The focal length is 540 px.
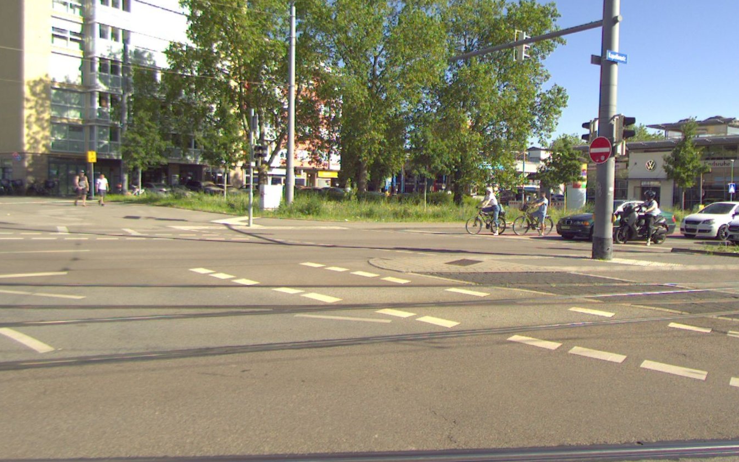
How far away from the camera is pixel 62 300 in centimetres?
755

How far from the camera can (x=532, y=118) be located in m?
41.6

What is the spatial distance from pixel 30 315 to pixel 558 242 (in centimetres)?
1423

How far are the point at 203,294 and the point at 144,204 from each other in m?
26.1

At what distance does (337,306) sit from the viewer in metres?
7.29

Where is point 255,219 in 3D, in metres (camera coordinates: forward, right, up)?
(24.77, -5.02, 0.50)

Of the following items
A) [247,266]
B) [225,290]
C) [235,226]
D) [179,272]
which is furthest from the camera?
[235,226]

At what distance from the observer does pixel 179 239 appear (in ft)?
54.1

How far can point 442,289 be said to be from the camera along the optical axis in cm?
862

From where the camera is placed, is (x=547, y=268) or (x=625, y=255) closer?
(x=547, y=268)

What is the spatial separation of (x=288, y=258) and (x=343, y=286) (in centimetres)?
314

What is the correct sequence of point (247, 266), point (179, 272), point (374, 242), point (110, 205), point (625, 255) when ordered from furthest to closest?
point (110, 205) > point (374, 242) > point (625, 255) > point (247, 266) > point (179, 272)

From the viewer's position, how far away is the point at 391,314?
7.00m

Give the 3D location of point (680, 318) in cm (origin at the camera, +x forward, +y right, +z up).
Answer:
(690, 410, -112)

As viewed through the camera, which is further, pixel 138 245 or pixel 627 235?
pixel 627 235

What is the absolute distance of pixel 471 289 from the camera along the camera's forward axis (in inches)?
361

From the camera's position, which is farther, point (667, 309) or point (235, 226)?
point (235, 226)

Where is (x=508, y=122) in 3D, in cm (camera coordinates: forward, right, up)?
(4532, 1195, 889)

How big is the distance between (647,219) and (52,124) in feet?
151

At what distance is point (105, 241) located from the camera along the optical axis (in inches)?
587

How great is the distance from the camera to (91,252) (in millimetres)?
12319

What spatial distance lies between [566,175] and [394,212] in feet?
38.1

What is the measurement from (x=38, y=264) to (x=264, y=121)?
45.0 m
